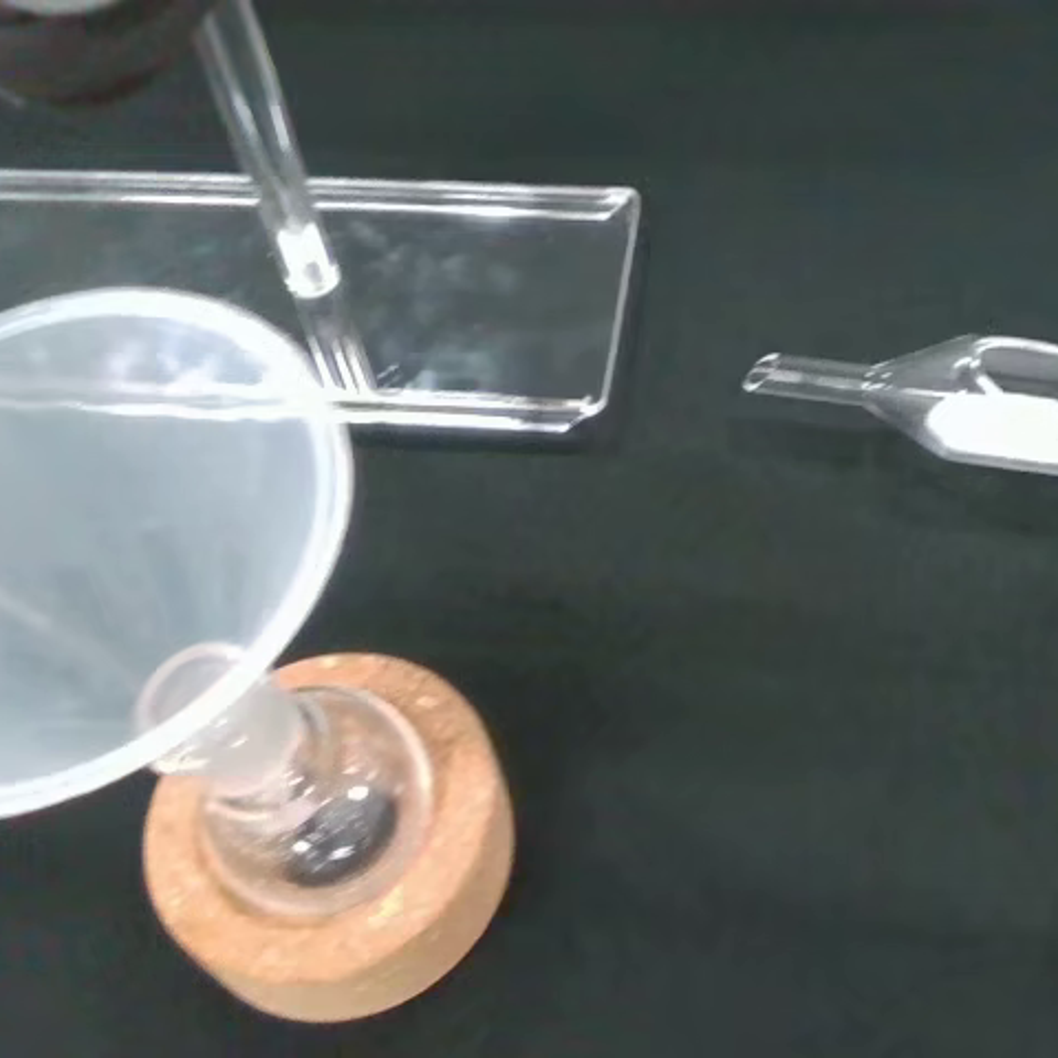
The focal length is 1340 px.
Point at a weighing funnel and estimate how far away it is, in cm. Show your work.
Pixel: (984, 404)
Endpoints: (930, 453), (945, 342)
Apparent size = √((945 - 930)² + (453 - 342)²) = 112 px
Actual size ≈ 3.2 cm
Distance from the camera = focal length · actual size / apparent size = 1340 · 3.2 / 112 = 38.3 cm
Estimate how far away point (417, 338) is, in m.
0.429
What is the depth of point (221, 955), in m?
0.288
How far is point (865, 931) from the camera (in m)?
0.314
